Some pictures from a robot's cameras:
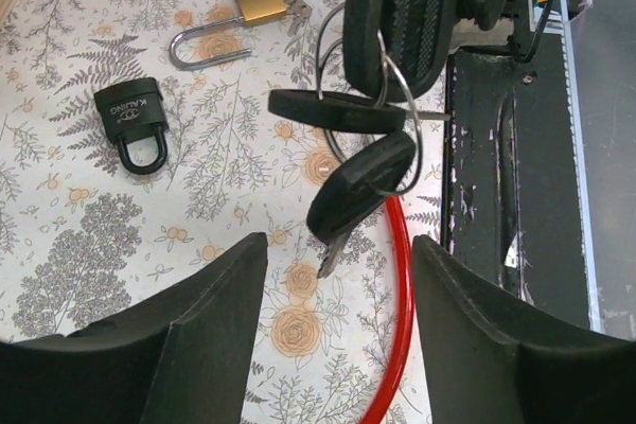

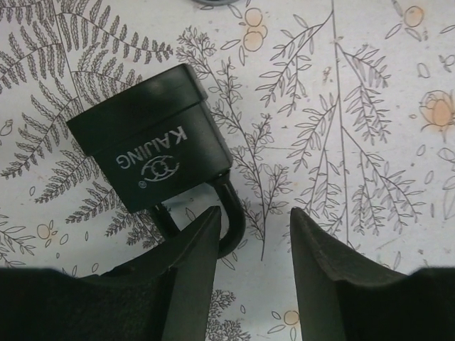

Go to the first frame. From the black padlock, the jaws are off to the right as seen in the photo.
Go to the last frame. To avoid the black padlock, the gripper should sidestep right.
